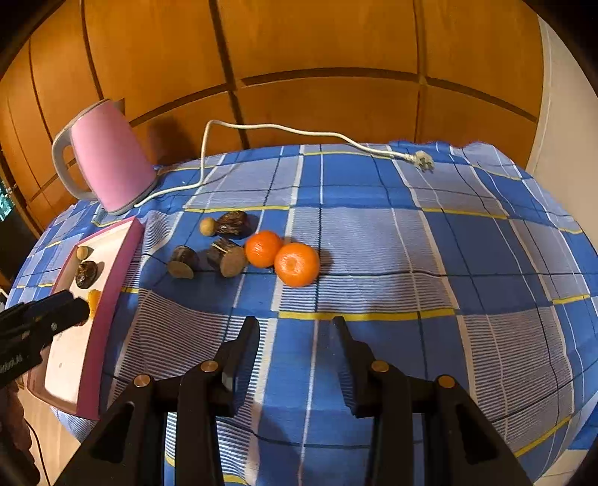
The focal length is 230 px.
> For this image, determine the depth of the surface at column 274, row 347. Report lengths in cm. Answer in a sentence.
The camera sees the surface at column 274, row 347 at a depth of 18.2 centimeters.
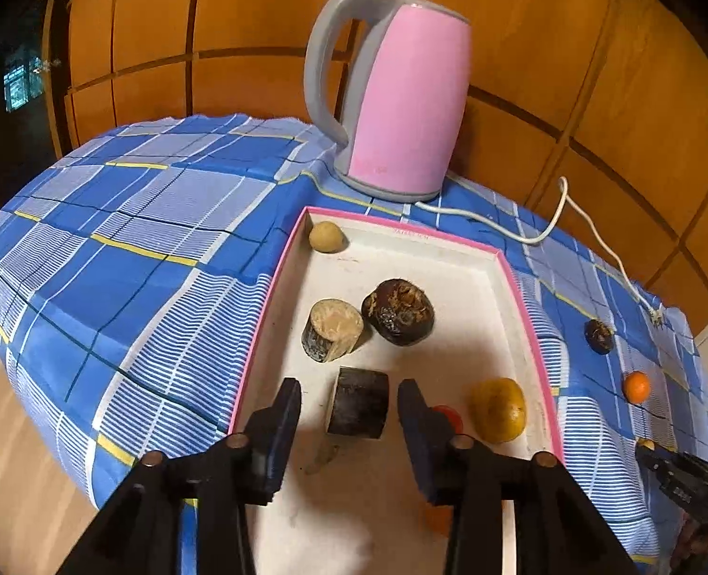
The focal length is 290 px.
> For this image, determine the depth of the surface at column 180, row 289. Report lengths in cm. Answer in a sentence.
The camera sees the surface at column 180, row 289 at a depth of 19.7 centimeters.
